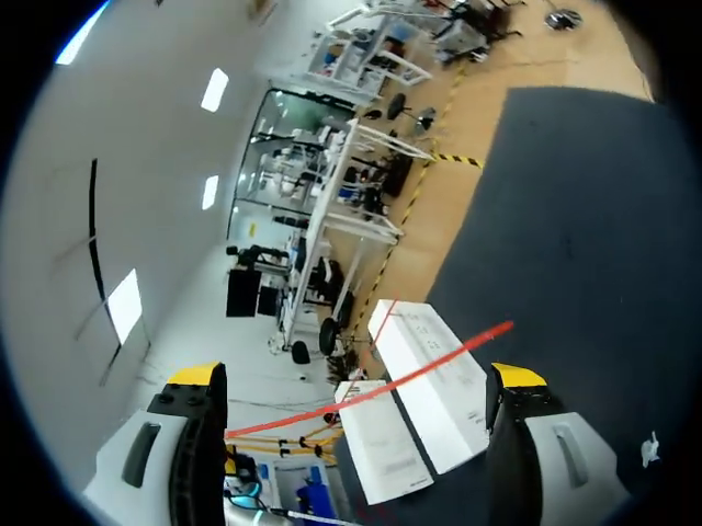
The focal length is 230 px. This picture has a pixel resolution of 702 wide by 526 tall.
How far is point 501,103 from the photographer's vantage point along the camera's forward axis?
1.029 meters

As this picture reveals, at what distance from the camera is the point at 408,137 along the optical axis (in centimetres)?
218.7

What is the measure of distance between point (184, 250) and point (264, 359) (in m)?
2.413

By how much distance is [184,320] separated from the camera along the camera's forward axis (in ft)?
9.041

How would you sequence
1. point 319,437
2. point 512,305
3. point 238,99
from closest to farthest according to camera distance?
point 512,305 → point 319,437 → point 238,99

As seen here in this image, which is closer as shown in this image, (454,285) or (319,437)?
(454,285)

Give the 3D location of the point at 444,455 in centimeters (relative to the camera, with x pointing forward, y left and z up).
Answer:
(17.3, -9.4, -20.0)

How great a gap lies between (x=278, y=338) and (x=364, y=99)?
4332 mm

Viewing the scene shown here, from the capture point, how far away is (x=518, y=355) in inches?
9.02

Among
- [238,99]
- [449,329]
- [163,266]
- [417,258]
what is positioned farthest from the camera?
[238,99]

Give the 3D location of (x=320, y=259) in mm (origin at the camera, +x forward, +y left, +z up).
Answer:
(3767, 592, 148)

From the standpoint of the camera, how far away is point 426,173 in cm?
180.5

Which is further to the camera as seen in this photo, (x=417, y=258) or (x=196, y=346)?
(x=196, y=346)

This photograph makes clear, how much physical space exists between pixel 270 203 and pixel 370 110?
326.2cm

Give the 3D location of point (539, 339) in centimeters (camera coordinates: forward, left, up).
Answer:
(20.7, -22.2, -8.6)

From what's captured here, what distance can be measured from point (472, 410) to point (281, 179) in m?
3.026

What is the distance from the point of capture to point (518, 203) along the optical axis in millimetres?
265

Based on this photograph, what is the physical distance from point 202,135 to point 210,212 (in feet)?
6.447

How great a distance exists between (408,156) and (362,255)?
1.268m

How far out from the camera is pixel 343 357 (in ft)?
8.666

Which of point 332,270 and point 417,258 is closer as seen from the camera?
point 417,258

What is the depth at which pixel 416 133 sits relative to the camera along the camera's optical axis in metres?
2.051

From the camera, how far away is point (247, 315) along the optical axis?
244.4cm
